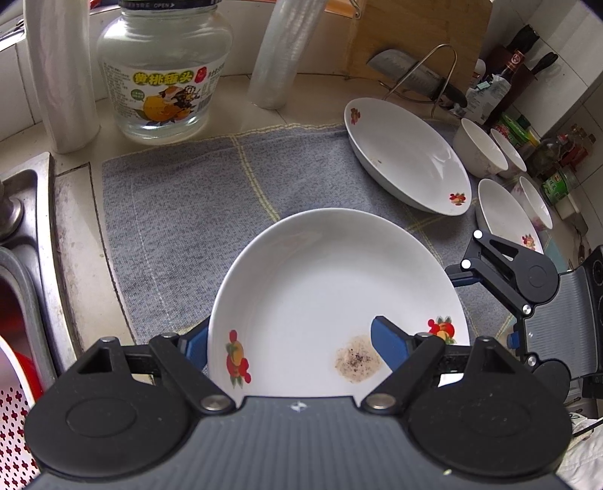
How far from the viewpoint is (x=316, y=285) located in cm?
17.7

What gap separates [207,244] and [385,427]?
0.166 meters

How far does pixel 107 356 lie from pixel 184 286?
3.53 inches

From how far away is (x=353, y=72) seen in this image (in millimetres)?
281

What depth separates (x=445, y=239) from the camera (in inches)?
11.08

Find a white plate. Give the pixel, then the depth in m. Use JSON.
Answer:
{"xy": [332, 287], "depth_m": 0.181}

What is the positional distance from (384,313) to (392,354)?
0.232 feet

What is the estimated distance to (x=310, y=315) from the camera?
16.9 centimetres

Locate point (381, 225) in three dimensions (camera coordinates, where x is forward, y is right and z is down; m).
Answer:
(0.183, 0.056, -0.019)

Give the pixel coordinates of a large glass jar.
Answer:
(162, 75)

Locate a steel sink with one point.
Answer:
(23, 226)

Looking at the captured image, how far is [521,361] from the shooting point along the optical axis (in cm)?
14.5

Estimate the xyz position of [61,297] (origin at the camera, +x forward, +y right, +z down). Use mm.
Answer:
(133, -154, 29)

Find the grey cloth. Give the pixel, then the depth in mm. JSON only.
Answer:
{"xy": [189, 211], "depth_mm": 194}

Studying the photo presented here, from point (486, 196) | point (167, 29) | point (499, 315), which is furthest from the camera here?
point (486, 196)

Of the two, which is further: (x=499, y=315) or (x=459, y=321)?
(x=499, y=315)

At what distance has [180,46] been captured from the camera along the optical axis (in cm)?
14.5

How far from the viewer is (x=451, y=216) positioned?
30.7 centimetres

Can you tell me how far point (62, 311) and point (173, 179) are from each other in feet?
0.428

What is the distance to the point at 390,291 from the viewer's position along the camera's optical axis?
0.194 m

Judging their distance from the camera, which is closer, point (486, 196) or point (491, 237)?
point (491, 237)

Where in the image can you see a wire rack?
(415,75)
